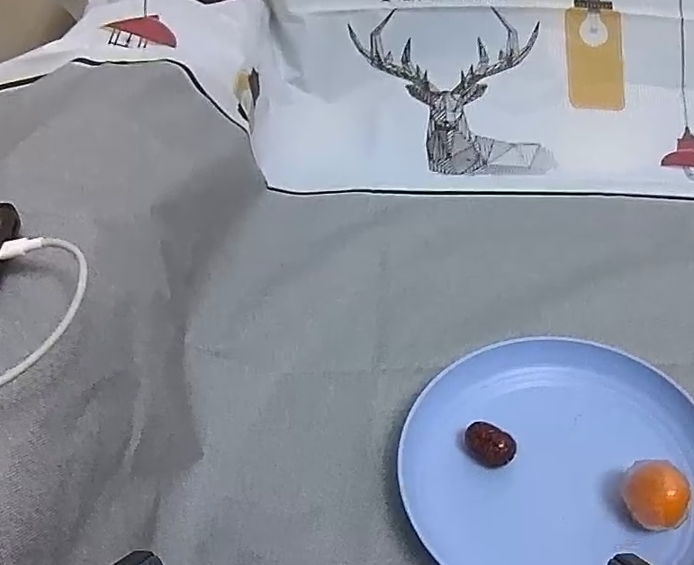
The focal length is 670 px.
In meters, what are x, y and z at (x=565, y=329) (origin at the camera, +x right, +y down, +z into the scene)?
(0.157, 0.031, 0.465)

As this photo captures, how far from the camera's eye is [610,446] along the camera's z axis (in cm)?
38.0

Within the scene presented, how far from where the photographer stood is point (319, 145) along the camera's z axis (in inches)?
25.37

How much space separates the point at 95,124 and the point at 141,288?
0.134 meters

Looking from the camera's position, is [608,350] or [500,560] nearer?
[500,560]

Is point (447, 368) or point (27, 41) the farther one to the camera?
point (27, 41)

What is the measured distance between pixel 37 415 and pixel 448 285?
32.6cm

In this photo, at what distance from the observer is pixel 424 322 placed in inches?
18.95

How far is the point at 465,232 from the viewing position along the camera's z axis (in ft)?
1.830

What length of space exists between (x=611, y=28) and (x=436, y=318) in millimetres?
393

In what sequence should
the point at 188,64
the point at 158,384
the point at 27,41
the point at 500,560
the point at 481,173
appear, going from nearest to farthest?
the point at 500,560 → the point at 158,384 → the point at 188,64 → the point at 481,173 → the point at 27,41

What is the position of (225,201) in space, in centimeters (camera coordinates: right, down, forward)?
(-9.3, -6.3, 50.6)

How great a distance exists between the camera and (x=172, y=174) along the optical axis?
43.3 cm

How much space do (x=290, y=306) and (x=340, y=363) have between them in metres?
0.064

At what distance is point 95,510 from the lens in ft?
0.957

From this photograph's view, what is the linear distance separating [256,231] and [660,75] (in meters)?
0.450

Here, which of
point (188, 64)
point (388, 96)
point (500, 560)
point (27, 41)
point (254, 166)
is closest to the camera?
point (500, 560)

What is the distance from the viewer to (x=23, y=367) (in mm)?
238

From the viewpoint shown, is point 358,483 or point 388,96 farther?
point 388,96

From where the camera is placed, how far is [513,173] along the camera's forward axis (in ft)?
2.028

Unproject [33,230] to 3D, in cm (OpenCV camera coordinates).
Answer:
(-16.4, -3.2, 32.6)

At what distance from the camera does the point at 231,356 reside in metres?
0.450

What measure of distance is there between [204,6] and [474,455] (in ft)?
1.589
